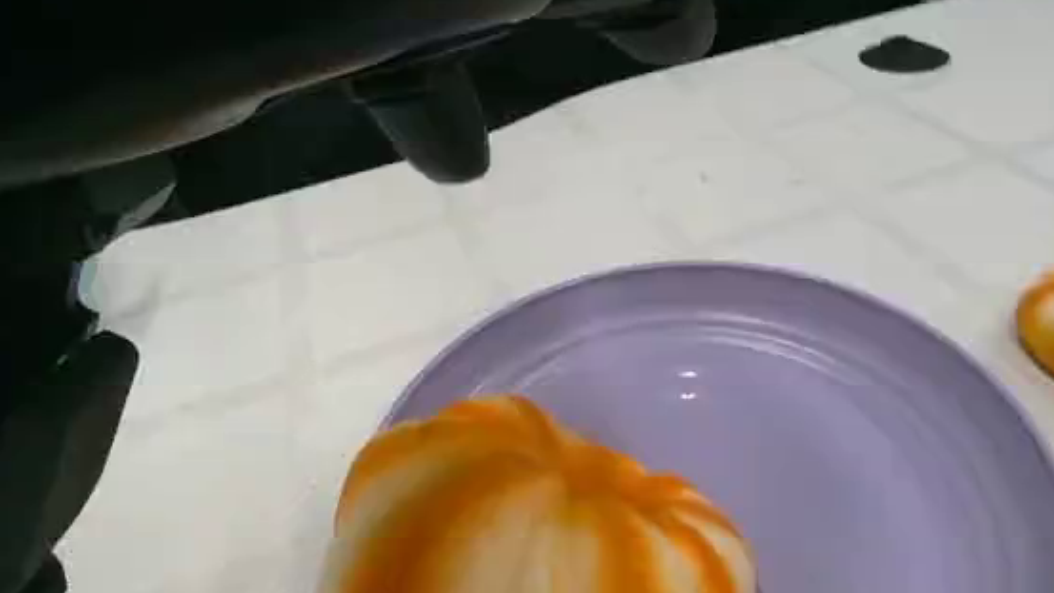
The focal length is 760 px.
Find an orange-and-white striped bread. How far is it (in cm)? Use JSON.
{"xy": [544, 534], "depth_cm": 16.5}
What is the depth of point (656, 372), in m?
0.278
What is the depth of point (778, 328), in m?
0.283
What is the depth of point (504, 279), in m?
0.356
